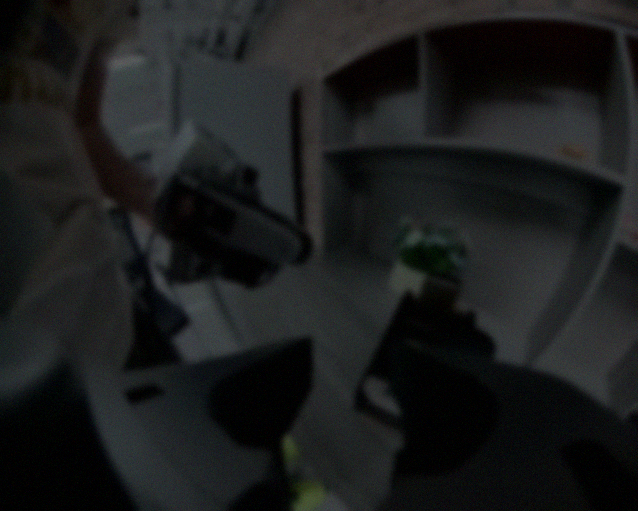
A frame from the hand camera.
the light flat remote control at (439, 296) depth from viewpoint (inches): 6.4
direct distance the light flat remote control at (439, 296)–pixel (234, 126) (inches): 35.4
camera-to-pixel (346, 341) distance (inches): 12.0
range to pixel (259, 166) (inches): 30.0
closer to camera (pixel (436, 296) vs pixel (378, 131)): pixel (436, 296)
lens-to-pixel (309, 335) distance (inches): 12.8
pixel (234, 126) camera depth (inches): 25.1
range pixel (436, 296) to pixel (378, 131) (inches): 19.0
